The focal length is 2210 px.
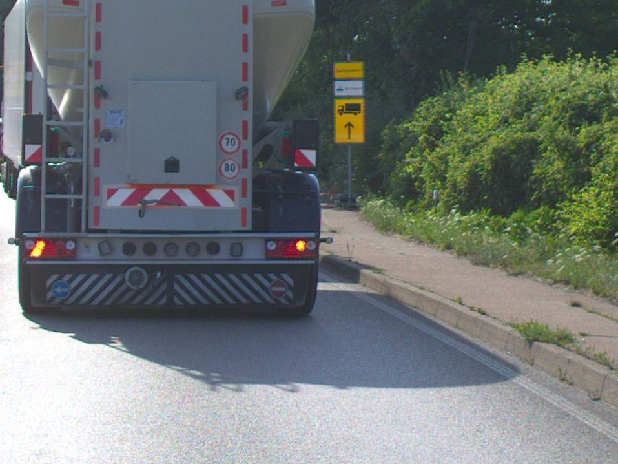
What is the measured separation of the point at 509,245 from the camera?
24897 mm

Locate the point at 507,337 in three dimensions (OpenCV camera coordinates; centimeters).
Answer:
(149, 79, 1662)

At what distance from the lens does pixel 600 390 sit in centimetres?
1338

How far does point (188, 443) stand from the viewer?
11.0m

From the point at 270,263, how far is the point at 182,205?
0.86 metres

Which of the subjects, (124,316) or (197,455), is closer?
(197,455)

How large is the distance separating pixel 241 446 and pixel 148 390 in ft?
7.95

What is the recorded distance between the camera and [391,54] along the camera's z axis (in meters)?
49.3

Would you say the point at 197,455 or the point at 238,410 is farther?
the point at 238,410

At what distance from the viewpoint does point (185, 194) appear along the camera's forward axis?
18.0 meters

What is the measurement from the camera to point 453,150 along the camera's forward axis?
36937mm

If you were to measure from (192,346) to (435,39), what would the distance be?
28.7 metres

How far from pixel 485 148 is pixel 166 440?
69.2 ft

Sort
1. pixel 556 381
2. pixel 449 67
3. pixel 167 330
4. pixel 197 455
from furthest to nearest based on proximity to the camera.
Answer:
pixel 449 67, pixel 167 330, pixel 556 381, pixel 197 455

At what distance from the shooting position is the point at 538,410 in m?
12.6

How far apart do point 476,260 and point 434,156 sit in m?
12.3

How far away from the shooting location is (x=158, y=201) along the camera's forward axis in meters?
18.0

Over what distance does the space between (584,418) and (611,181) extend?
531 inches

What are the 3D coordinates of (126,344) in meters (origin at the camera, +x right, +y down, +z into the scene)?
(-1.32, 0.81, 16.06)

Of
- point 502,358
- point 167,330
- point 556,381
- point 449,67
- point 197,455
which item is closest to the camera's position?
point 197,455

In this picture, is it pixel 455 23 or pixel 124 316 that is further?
pixel 455 23

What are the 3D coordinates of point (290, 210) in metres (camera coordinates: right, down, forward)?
(-0.15, -0.18, 18.15)

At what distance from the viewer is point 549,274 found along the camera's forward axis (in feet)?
75.6
